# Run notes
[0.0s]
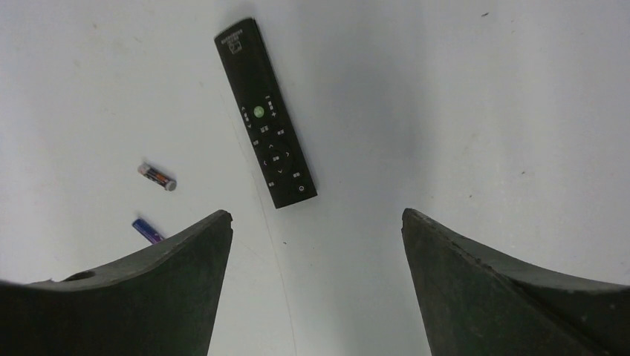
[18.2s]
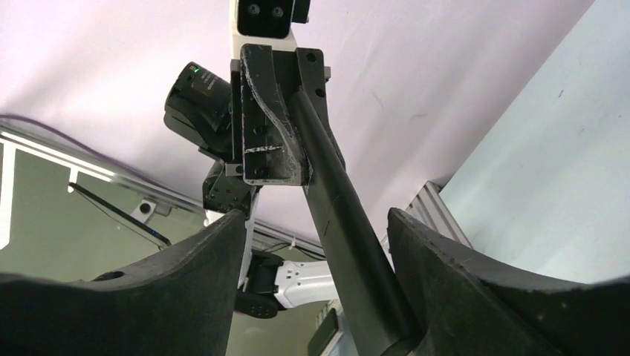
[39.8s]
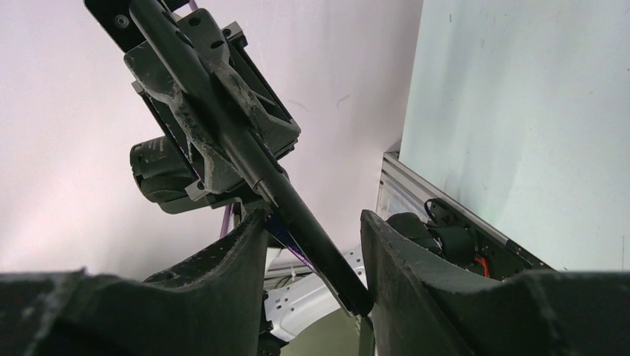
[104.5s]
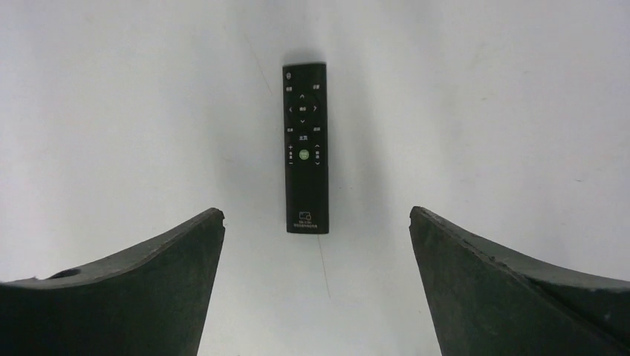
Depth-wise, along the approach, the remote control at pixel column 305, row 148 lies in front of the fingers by 0.119 m.
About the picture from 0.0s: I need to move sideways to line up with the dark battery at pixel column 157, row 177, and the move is 0.156 m to the left.
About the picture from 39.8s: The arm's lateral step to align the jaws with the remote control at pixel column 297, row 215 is 0.007 m to the left.
